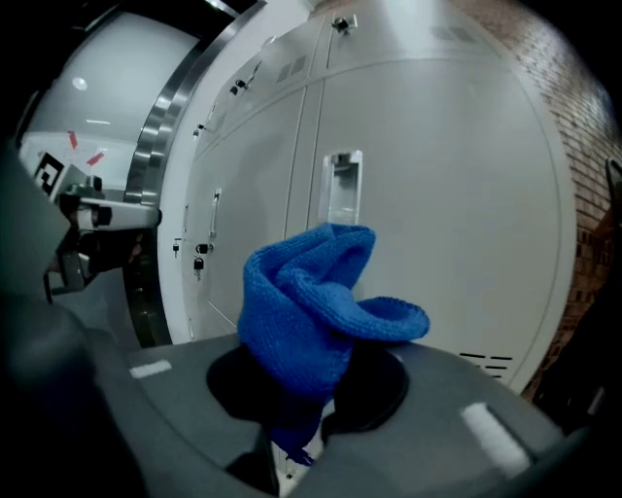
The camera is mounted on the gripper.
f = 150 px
Which is further off, the spot at x=218, y=172 or the door seen at x=437, y=195? spot at x=218, y=172
closest to cam between the spot at x=186, y=187 and the spot at x=431, y=229? spot at x=431, y=229
What is the depth value of the spot at x=280, y=155 (millimeters)? 183
Seen from the camera, which is farther off, the spot at x=211, y=248 or the spot at x=301, y=174? spot at x=211, y=248
At what distance from the camera does the spot at x=214, y=194 appear (millimeters)? 298
